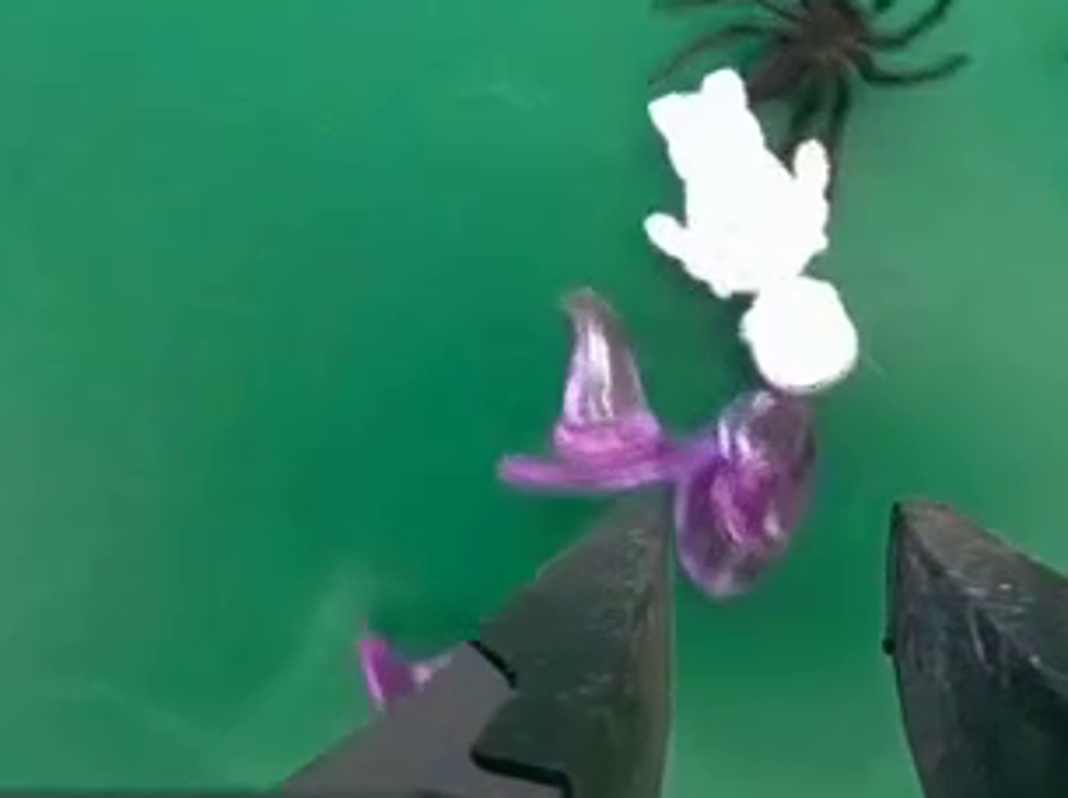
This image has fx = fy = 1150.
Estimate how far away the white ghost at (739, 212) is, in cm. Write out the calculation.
Physical size ≈ 3.5 cm
Opposite edges: (716, 71), (767, 382)
Size in pixels = √((767 − 716)² + (382 − 71)²) = 315 px
Distance from the camera = focal length × physical size ÷ size in pixels = 1150 × 3.5 ÷ 315 = 12.8 cm
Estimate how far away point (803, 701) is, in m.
0.14
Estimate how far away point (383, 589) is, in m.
0.13
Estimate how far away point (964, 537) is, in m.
0.10
